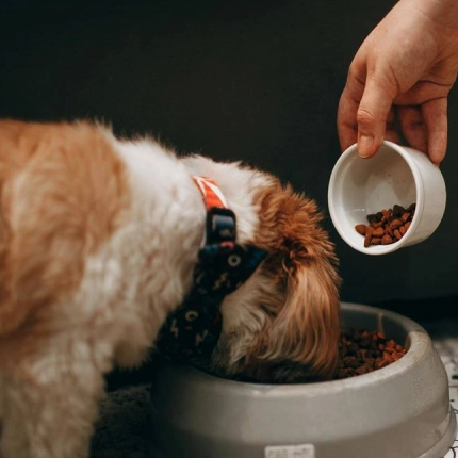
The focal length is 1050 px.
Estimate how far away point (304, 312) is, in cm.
63.7
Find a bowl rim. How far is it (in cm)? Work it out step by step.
Position in the image: (334, 385)
Endpoints: (185, 372), (430, 342)
Size in the image = √((430 − 185)² + (372 − 342)²) = 247 px
Real size ≈ 15.2 cm
Depth = focal length × real size / size in the image = 1050 × 15.2 / 247 = 64.6 cm
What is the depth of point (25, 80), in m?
0.75
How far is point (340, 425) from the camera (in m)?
0.63
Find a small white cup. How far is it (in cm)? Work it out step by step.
Position in the image: (386, 193)
Endpoints: (328, 197), (445, 189)
Size in the image = √((445 − 328)² + (197 − 189)²) = 117 px
Real size ≈ 8.2 cm
Depth = focal length × real size / size in the image = 1050 × 8.2 / 117 = 73.6 cm
